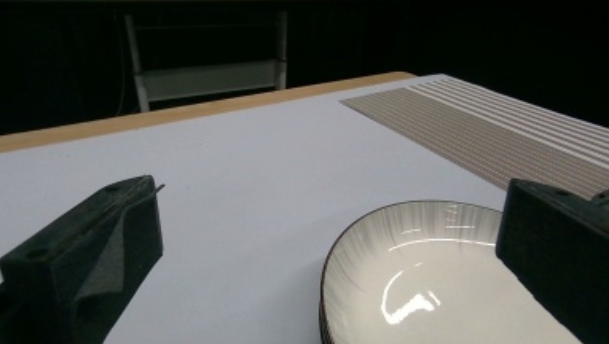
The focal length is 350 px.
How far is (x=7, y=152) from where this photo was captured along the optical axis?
15.52 inches

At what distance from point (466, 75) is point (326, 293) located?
1088 millimetres

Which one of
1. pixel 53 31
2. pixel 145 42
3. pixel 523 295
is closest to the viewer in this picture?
pixel 523 295

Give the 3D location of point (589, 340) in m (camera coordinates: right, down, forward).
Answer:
(0.054, 0.032, 0.067)

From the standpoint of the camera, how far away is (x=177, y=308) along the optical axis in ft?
0.715

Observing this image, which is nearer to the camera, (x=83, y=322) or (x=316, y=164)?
(x=83, y=322)

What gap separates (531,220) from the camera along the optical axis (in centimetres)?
7.9

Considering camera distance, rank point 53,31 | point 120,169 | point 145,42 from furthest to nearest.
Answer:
point 145,42, point 53,31, point 120,169

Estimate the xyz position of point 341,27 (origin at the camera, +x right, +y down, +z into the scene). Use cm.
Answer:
(17.9, -69.3, 166.6)

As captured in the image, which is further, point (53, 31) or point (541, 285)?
point (53, 31)

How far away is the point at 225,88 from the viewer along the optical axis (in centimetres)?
180.3

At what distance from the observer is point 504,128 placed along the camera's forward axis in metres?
0.492

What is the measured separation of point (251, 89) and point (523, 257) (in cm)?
188.7

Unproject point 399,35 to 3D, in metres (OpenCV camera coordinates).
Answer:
(0.367, -0.529, 1.351)

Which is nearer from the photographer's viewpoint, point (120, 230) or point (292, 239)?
point (120, 230)

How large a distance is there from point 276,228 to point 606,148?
450 mm

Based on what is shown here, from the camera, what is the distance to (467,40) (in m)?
1.068

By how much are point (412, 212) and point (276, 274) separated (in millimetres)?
108

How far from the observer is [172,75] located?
1639 millimetres

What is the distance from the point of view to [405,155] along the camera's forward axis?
1.352 ft

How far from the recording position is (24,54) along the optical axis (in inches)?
51.64

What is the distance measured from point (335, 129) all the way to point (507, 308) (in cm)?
29.0

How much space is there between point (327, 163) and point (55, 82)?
4.881 feet
